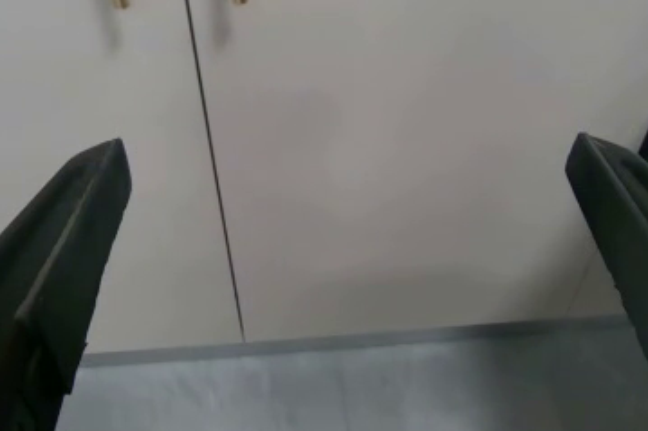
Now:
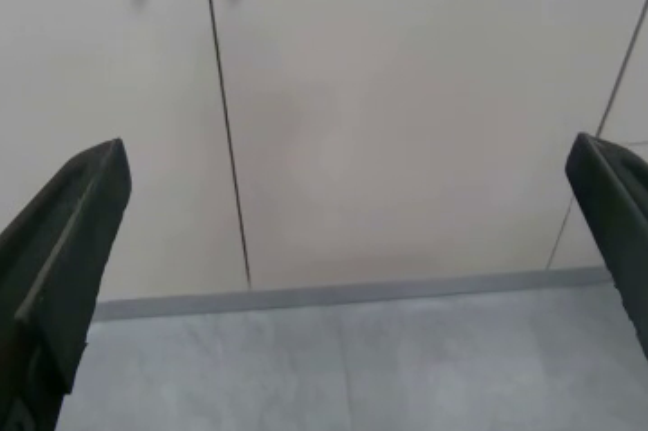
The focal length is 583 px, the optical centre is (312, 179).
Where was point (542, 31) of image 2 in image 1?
[571, 74]
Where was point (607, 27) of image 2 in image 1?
[644, 70]
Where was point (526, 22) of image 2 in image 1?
[553, 65]
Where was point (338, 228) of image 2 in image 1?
[339, 278]
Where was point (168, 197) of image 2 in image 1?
[152, 250]
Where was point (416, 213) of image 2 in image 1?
[424, 263]
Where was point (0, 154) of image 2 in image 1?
out of view
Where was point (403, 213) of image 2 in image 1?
[410, 263]
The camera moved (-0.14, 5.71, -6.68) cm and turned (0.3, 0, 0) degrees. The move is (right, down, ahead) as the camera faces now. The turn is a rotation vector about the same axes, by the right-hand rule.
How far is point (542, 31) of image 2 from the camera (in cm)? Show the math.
Match in image 1: (571, 74)
Lens distortion: small
Without the rotation = (571, 74) rotated by (-0.3, 0, 0) degrees = (571, 77)
Parallax in y = 77 - 31 = 46 px
Pixels from centre = 77 - 179 = -102 px
Depth = (focal length * move down - pixels from centre * move ahead) / parallax = (583 * 5.71 - (-102) * (-6.68)) / 46 = (3328.93 - 681.36) / 46 = 2647.57 / 46 = 57.6 cm
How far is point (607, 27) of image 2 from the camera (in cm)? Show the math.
Match in image 1: (644, 70)
Lens distortion: small
Without the rotation = (644, 70) rotated by (-0.3, 0, 0) degrees = (644, 73)
Parallax in y = 73 - 27 = 46 px
Pixels from centre = 73 - 179 = -106 px
Depth = (focal length * move down - pixels from centre * move ahead) / parallax = (583 * 5.71 - (-106) * (-6.68)) / 46 = (3328.93 - 708.08) / 46 = 2620.85 / 46 = 57.0 cm
